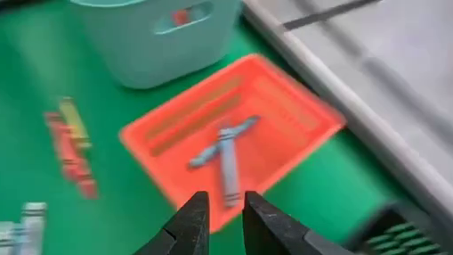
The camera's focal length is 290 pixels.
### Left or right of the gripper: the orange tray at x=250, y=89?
Confirmed: right.

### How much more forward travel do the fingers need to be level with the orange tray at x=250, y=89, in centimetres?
Around 21.5 centimetres to go.

